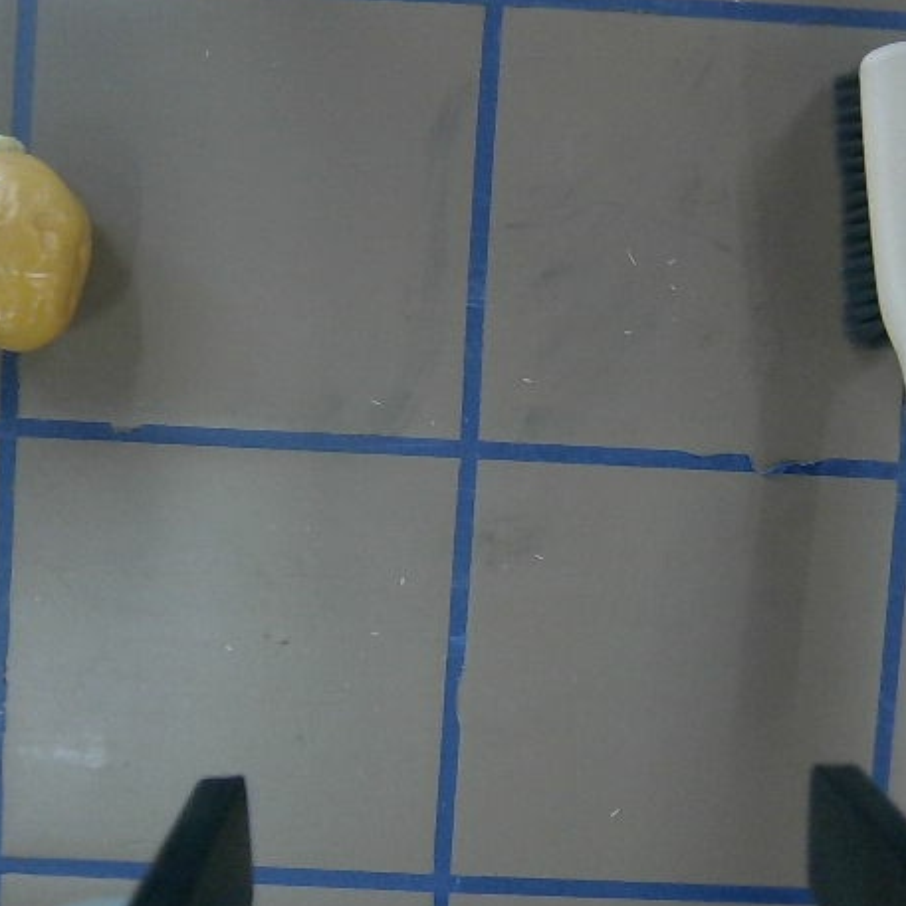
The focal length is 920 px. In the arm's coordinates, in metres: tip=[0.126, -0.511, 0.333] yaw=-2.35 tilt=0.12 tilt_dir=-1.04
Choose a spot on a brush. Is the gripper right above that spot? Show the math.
Brush: at (893, 121)
Going straight down, the gripper lands at: (463, 577)
Error right in the image ≈ 0.207 m
Error up in the image ≈ 0.219 m
Image right, in the arm's axes = (cos(yaw), sin(yaw)) = (cos(-2.35), sin(-2.35)) = (-0.703, -0.711)
Image up, in the arm's axes = (-sin(yaw), cos(yaw)) = (0.711, -0.703)
Move = error right × image right + error up × image up = 0.207 × (-0.703, -0.711) + 0.219 × (0.711, -0.703) = (0.010, -0.301) m
Goal = tip + move = (0.126, -0.511) + (0.010, -0.301) = (0.136, -0.812) m
Distance to move = √(0.010² + (-0.301)²) = 0.301 m
Lined up (within 0.02 m)? 0.301 ≥ 0.02, so no
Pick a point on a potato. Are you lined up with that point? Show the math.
Potato: at (20, 248)
Going straight down, the gripper lands at: (463, 577)
Error right in the image ≈ -0.203 m
Error up in the image ≈ 0.164 m
Image right, in the arm's axes = (cos(yaw), sin(yaw)) = (cos(-2.35), sin(-2.35)) = (-0.703, -0.711)
Image up, in the arm's axes = (-sin(yaw), cos(yaw)) = (0.711, -0.703)
Move = error right × image right + error up × image up = -0.203 × (-0.703, -0.711) + 0.164 × (0.711, -0.703) = (0.259, 0.029) m
Goal = tip + move = (0.126, -0.511) + (0.259, 0.029) = (0.385, -0.482) m
Distance to move = √(0.259² + 0.029²) = 0.261 m
Lined up (within 0.02 m)? 0.261 ≥ 0.02, so no
